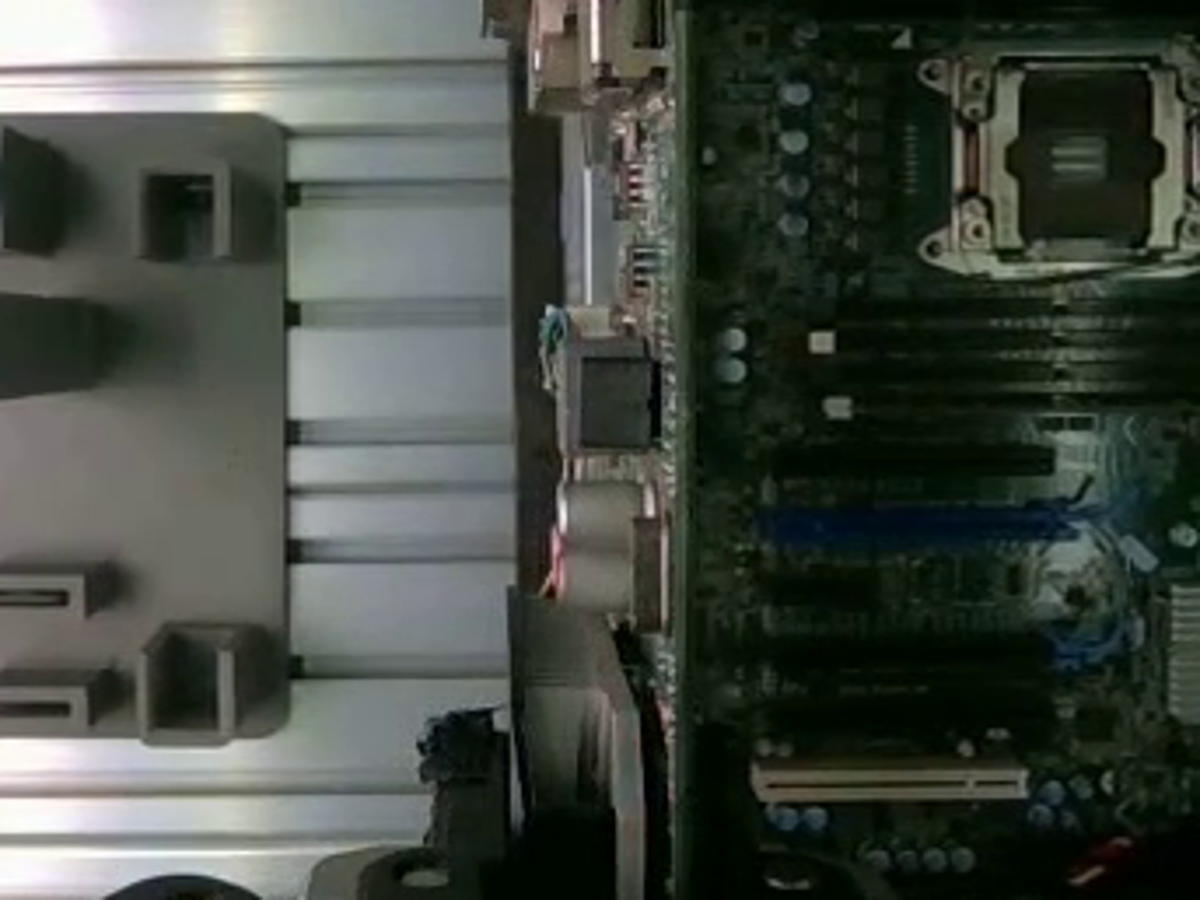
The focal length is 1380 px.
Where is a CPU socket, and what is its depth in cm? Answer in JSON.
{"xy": [1086, 159], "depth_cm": 43.4}
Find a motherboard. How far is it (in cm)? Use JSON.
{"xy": [1079, 246], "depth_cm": 43.5}
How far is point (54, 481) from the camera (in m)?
0.459
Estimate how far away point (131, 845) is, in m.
0.471
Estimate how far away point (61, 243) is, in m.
0.456
